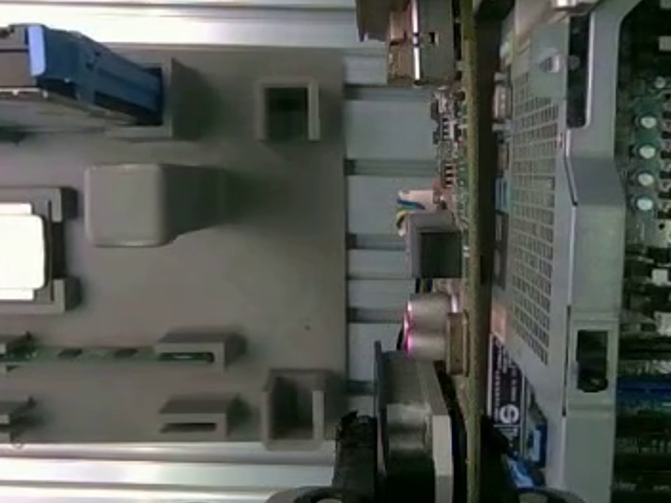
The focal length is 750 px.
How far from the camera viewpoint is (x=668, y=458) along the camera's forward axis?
385 mm

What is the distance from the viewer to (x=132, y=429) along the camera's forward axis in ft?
1.35

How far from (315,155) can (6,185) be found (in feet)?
0.53

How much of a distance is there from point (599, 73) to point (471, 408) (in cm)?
15.6

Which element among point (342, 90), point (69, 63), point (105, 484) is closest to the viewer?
point (69, 63)

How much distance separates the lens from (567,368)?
0.768 ft

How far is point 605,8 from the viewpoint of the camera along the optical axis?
23.6 cm

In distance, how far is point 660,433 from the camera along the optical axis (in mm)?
384

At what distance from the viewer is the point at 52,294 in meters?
0.40

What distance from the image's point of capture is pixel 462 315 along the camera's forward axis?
0.14 meters

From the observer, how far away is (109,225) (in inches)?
10.28

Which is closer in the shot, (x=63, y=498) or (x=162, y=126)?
(x=162, y=126)

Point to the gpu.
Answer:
(462, 191)

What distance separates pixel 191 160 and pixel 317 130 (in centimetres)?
8.1

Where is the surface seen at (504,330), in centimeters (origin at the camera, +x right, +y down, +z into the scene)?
(7.9, 3.7, 34.9)

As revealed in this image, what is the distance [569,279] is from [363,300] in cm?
18.5

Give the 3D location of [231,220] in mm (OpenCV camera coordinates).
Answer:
(-54, -17, 401)
